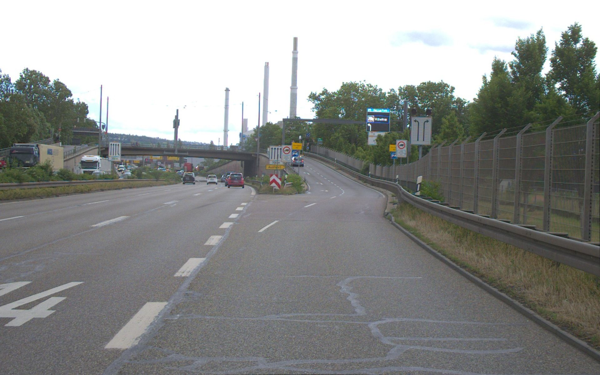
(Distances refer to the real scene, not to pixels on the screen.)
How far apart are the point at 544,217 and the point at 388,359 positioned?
10239 mm

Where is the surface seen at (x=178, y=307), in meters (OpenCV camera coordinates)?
(-1.27, 1.30, 11.34)

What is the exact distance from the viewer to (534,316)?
426 inches

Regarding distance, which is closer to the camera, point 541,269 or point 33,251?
point 541,269

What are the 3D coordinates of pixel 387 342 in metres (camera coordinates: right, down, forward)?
(0.78, 1.36, 9.25)

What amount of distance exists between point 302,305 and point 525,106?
23.3 metres

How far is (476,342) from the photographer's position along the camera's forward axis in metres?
9.27

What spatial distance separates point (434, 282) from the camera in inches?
564

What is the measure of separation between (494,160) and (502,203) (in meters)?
1.94

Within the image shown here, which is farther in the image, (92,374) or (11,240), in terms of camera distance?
(11,240)

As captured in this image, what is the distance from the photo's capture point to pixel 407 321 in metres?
10.6

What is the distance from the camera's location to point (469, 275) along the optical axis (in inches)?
602

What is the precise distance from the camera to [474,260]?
646 inches

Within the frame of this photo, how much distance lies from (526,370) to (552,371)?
0.19 meters

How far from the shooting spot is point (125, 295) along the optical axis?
41.1 feet

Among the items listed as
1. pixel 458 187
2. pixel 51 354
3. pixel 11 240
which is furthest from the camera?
pixel 458 187

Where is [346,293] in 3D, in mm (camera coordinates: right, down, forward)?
(577, 1307, 12853)

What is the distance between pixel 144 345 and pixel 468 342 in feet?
9.11

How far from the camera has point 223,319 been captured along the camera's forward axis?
1062cm

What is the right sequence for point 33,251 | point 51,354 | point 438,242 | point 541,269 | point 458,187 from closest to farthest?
1. point 51,354
2. point 541,269
3. point 33,251
4. point 438,242
5. point 458,187

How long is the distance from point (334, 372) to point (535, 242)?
703cm

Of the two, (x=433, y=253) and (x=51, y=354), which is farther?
(x=433, y=253)

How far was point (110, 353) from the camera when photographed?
335 inches
